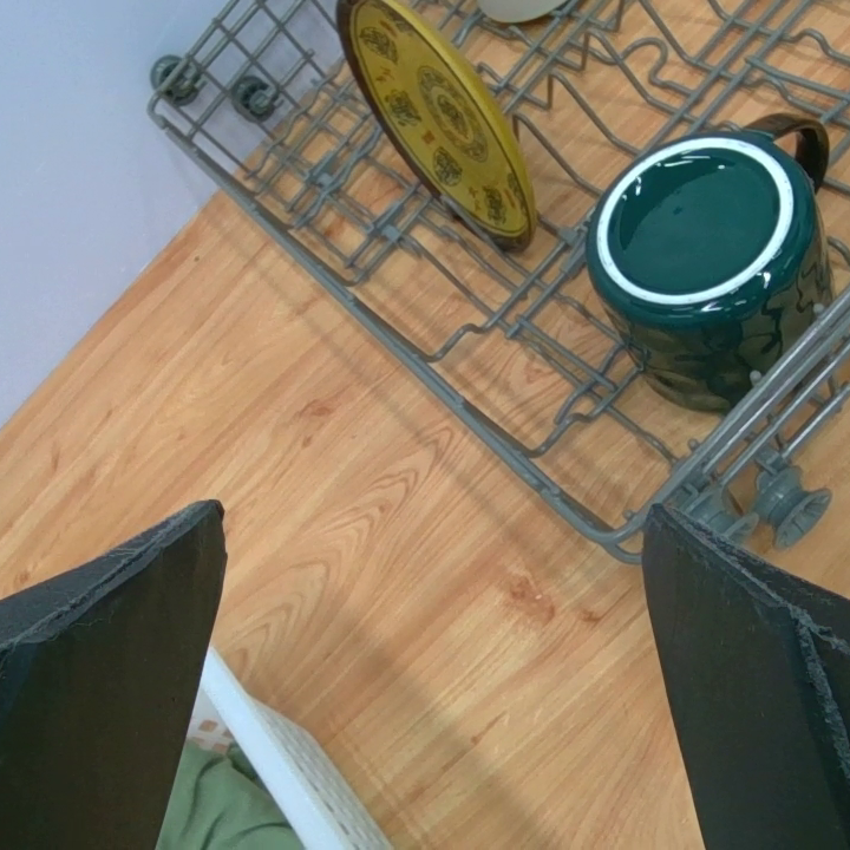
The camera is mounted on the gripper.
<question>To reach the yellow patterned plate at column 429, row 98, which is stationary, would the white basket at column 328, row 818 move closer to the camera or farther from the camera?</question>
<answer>farther</answer>
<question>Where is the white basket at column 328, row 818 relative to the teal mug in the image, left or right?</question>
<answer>left</answer>
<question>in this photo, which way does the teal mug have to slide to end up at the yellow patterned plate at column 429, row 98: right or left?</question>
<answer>left</answer>
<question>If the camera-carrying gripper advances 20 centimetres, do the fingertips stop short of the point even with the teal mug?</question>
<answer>no</answer>
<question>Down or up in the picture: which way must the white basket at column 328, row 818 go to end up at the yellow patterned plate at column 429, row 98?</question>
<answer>up</answer>
